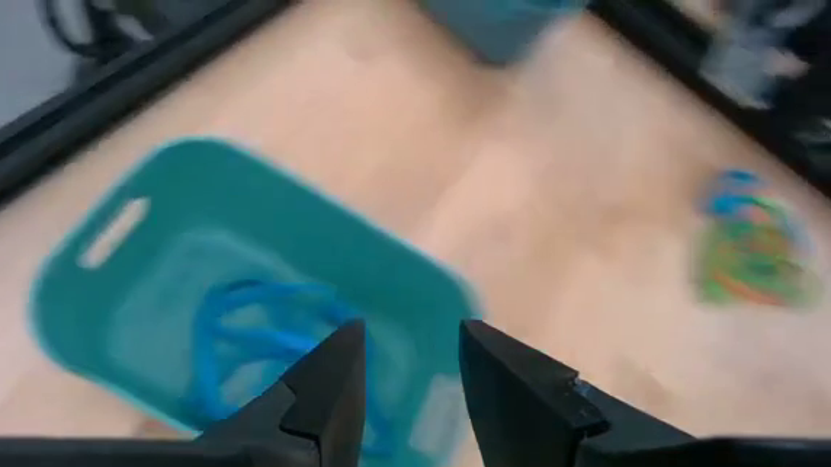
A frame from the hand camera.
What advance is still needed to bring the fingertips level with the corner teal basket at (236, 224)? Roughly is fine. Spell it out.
one hundred twenty-six millimetres
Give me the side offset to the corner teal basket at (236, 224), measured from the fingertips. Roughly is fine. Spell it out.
left: seventy-six millimetres
